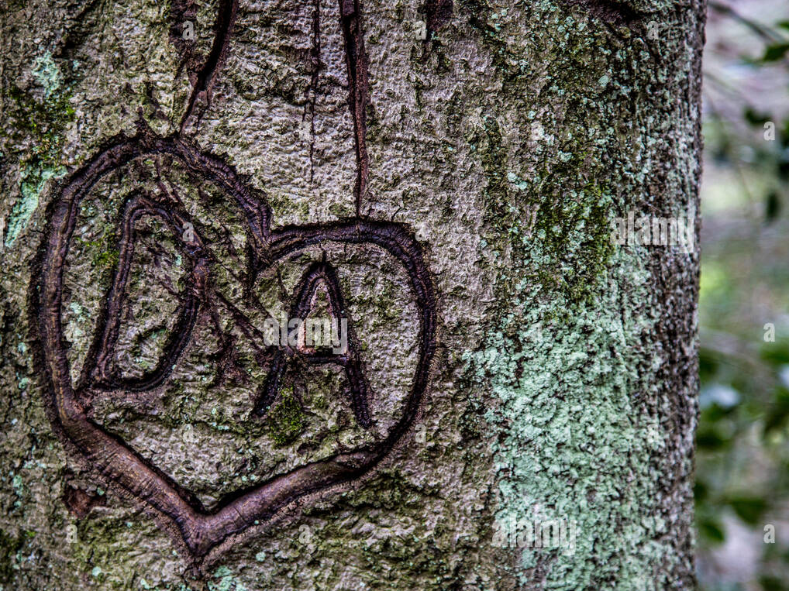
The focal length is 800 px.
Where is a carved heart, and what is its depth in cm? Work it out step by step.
Location: (122, 388)
Opposite edges: (77, 170), (318, 497)
Size in pixels = √((318 - 77)² + (497 - 170)²) = 406 px
Actual size ≈ 19.1 cm
Distance = focal length × actual size / size in pixels = 800 × 19.1 / 406 = 37.6 cm
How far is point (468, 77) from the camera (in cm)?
37.1
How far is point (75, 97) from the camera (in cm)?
37.5
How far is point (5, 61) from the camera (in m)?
0.38
